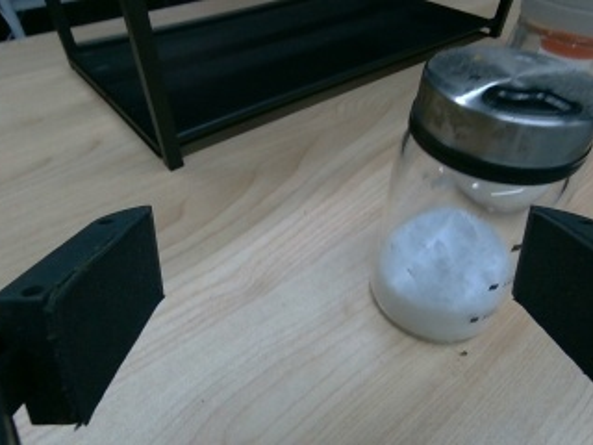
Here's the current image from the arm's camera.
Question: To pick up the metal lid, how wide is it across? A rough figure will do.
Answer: 5 cm

